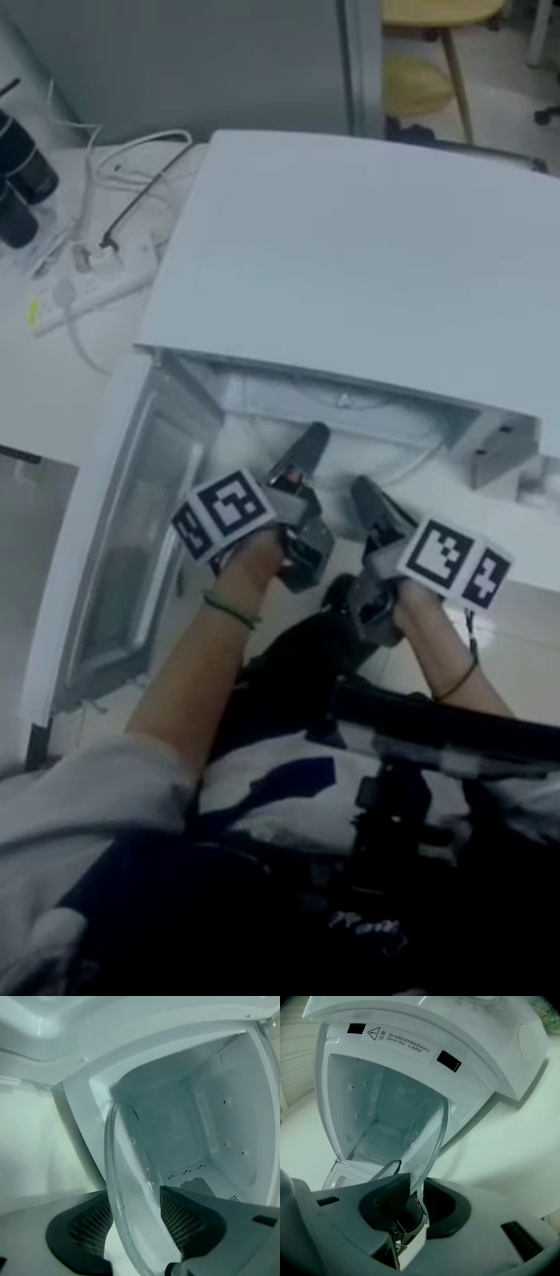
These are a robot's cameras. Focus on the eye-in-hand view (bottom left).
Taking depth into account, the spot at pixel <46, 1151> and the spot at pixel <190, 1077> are 32.9 cm apart.
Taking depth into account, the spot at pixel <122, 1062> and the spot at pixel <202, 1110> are 28.3 cm apart.
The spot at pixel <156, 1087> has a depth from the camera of 30.8 cm.
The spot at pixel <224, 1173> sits 25.8 cm from the camera.
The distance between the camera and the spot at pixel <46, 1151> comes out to 8.3 cm.
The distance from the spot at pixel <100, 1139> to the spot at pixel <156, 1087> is 25.7 cm.
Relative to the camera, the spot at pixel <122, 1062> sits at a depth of 9.4 cm.
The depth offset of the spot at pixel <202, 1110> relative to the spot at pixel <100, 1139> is 17.9 cm.
